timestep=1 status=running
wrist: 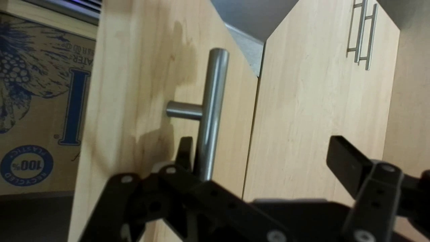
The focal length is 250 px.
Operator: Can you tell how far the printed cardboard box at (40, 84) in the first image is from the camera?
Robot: That's 25.5 cm.
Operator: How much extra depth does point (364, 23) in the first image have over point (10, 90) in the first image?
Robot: Point (364, 23) in the first image is farther by 46.6 cm.
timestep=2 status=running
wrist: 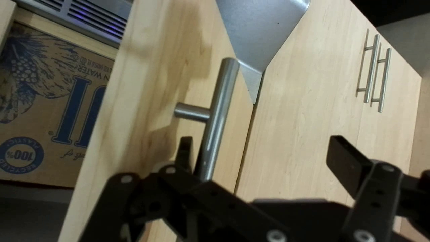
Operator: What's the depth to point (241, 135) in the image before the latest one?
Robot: 41.2 cm.
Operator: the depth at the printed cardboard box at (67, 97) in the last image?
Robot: Depth: 31.4 cm.
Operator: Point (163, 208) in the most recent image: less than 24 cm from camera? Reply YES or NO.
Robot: YES.
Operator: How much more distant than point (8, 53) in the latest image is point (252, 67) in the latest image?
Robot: 18.4 cm behind.
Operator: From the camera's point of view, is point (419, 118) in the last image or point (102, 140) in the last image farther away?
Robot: Point (419, 118) in the last image, I'd say.
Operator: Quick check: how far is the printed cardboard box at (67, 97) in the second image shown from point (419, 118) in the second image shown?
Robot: ~107.6 cm
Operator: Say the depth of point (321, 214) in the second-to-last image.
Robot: 9.0 cm.
